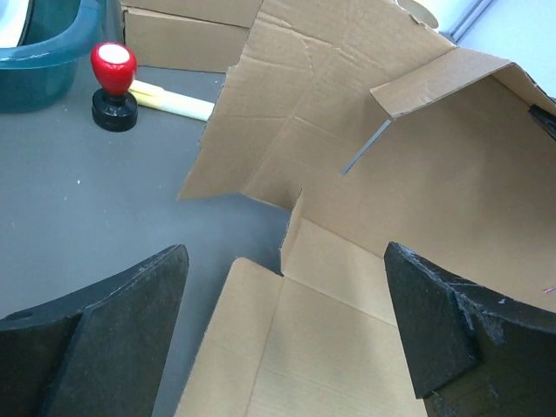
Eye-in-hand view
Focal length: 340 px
The range from the camera to point (56, 386) is seven centimetres.
Point (235, 101) is at a depth of twenty centimetres.
The estimated depth of point (427, 208) from the camera is twenty-eight centimetres.
Relative to the camera, point (108, 295) sits at a depth of nine centimetres.
From the lens, point (475, 305) is about eight centimetres away.
Judging by eye, point (236, 306) is twenty-seven centimetres from the camera.
